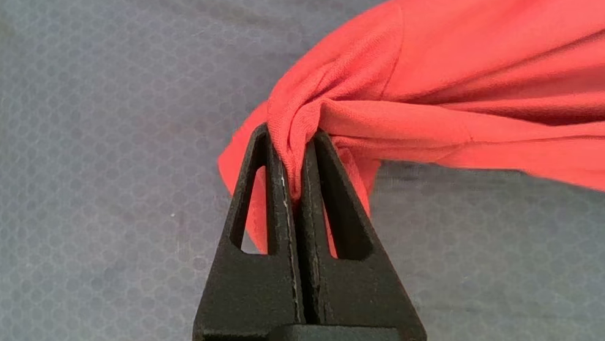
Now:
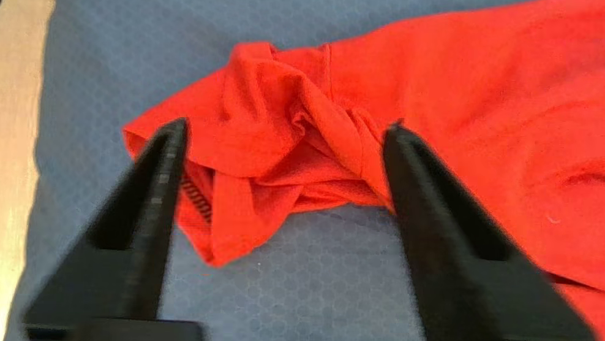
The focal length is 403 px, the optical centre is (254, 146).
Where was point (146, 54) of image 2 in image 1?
[51, 10]
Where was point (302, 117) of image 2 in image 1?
moved
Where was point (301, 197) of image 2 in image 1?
moved
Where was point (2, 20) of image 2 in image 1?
out of view
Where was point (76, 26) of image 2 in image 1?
out of view
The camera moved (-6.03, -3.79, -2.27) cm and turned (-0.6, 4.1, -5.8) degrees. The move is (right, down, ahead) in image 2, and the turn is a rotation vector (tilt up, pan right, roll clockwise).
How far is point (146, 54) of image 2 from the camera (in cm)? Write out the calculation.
Same point in image 1: (51, 10)
Lens distortion: small
Corrected for the turn = (51, 10) rotated by (0.6, -4.1, 5.8) degrees = (29, -22)
Shift in x = 29 − 146 = -117 px
Pixels from centre = 29 − 254 = -225 px
Depth = (focal length × move right − pixels from centre × move ahead) / shift = (403 × (-6.03) − (-225) × (-2.27)) / (-117) = (-2430.09 − 510.75) / (-117) = -2940.84 / (-117) = 25.1 cm
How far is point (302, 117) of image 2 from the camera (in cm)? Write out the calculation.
Same point in image 1: it moved, so can't triangulate
Depth ≈ 20.8 cm
